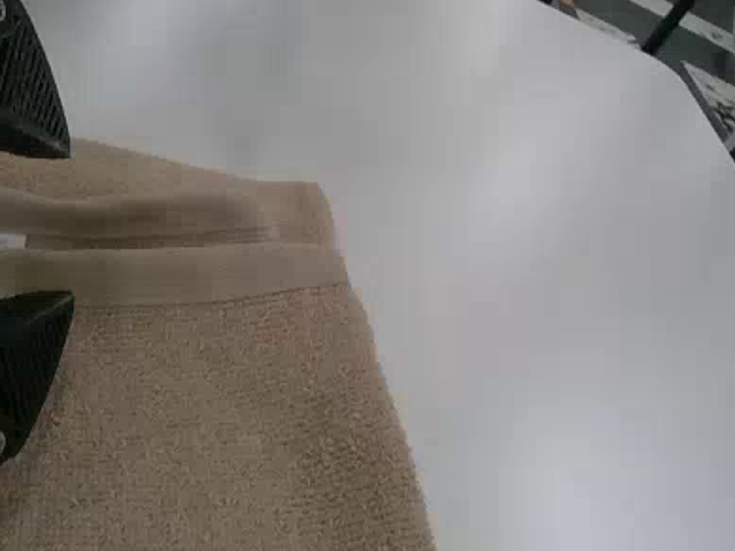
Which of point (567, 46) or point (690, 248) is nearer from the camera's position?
point (690, 248)

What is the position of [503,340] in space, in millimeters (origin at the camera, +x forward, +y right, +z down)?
(359, 64, 30)

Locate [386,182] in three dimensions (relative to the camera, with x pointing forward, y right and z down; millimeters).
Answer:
(415, 10, -53)

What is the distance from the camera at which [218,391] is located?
0.249 m

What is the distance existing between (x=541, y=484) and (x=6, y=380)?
0.219 meters

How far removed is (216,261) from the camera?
277mm

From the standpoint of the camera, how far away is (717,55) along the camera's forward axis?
5.087m

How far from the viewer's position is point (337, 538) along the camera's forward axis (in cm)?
23.4

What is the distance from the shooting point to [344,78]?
0.484 meters

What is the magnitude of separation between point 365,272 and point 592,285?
5.89 inches

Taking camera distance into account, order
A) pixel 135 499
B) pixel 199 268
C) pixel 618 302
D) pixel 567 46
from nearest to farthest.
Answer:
pixel 135 499 → pixel 199 268 → pixel 618 302 → pixel 567 46

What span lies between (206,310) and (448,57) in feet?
1.281

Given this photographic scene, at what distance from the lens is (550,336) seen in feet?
1.234

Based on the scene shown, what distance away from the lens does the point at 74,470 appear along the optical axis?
8.31 inches

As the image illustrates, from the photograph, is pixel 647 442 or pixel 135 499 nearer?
pixel 135 499

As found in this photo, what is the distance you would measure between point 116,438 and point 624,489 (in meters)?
0.211

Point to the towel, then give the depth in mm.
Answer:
(223, 474), 230 mm

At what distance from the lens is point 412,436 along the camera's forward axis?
29.0 centimetres
